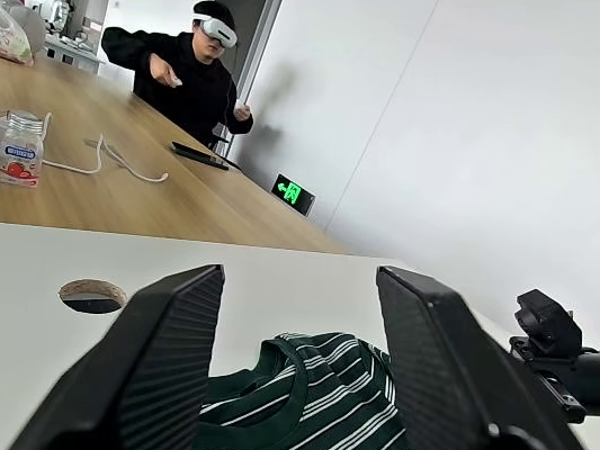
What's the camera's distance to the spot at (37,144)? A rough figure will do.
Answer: approximately 0.41 metres
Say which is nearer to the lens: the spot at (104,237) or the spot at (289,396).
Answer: the spot at (289,396)
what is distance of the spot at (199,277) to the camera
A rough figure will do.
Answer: approximately 0.09 metres
